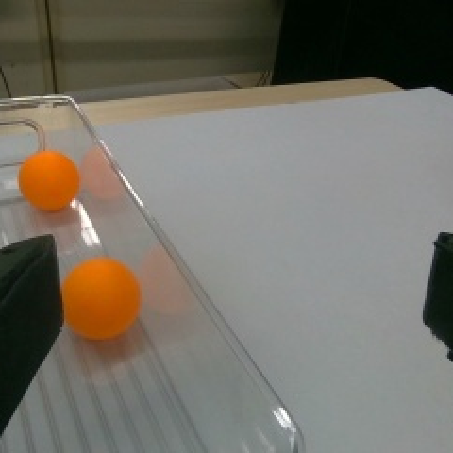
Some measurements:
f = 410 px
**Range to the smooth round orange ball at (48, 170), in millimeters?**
approximately 250 mm

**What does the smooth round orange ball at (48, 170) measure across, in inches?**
approximately 1.4 in

